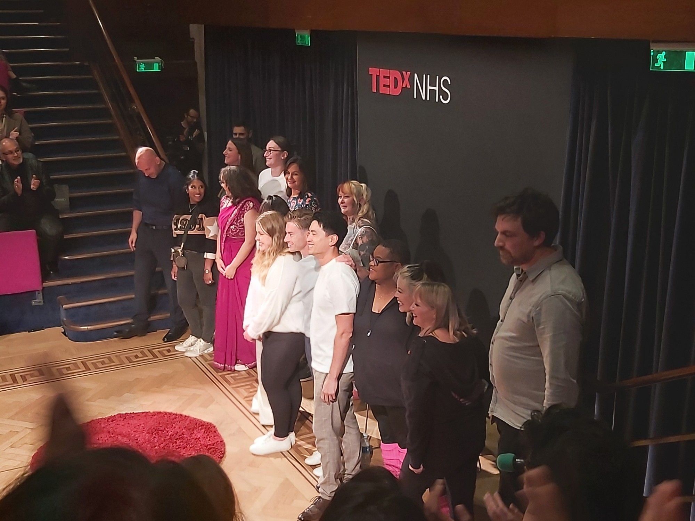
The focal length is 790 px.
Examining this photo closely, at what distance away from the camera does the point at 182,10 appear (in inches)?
314

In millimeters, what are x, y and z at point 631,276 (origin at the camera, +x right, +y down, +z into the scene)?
(1423, 80, 3969)

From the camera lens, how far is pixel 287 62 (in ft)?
24.5

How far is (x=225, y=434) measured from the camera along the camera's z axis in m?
5.35

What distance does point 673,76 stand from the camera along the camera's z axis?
3.66 m

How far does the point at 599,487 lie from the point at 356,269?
2.80 metres

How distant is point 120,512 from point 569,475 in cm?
127

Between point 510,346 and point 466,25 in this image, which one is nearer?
point 510,346

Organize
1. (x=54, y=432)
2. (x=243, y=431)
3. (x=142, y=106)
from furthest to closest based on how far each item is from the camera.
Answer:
1. (x=142, y=106)
2. (x=243, y=431)
3. (x=54, y=432)

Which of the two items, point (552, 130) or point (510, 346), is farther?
point (552, 130)

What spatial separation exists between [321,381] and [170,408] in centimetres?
185

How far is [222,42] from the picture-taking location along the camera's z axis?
8.66 meters

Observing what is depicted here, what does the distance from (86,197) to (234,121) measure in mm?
1813

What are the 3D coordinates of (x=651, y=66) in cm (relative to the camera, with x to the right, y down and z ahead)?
(137, -87, 355)

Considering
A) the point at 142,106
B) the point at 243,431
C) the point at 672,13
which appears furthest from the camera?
the point at 142,106

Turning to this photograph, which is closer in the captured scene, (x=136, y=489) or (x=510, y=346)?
(x=136, y=489)

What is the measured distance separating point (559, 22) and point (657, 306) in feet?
4.74

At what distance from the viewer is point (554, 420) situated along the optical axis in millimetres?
2266

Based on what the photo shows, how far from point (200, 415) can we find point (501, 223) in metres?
2.94

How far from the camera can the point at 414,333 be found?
4.12 metres

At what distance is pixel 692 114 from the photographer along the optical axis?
11.8 feet

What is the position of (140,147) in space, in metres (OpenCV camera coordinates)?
(-2.32, -1.27, 8.85)

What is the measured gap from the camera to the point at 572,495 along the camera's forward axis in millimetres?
1951
